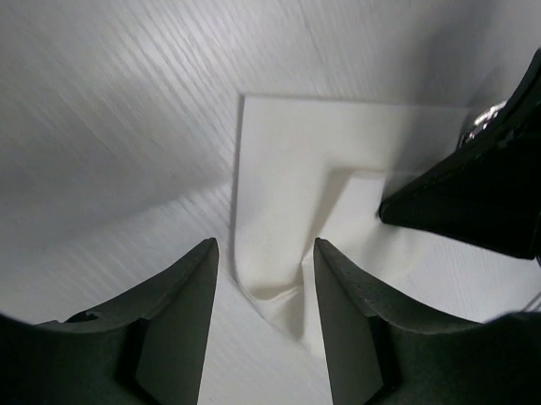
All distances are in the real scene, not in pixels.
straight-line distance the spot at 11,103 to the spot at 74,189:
39mm
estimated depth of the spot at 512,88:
259mm
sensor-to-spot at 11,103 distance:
134mm
